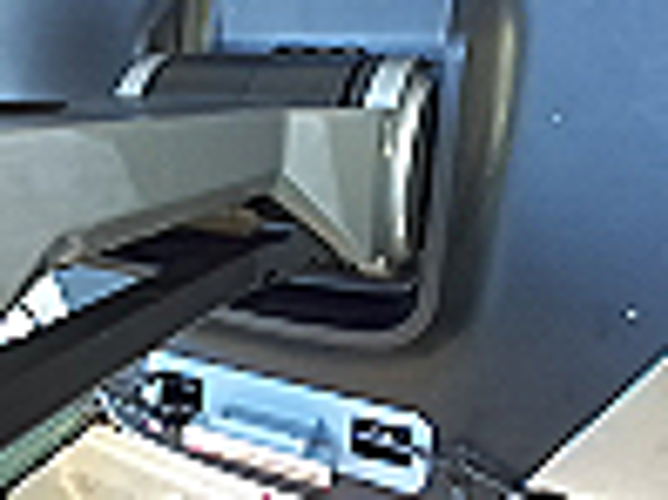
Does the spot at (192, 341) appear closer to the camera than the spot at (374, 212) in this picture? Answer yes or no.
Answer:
no
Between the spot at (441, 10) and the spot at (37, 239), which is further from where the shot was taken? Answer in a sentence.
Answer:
The more distant is the spot at (441, 10).
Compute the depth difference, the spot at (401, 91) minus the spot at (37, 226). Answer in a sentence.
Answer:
It's 180 millimetres deeper.
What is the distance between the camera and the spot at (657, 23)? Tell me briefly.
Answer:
337 millimetres or so.
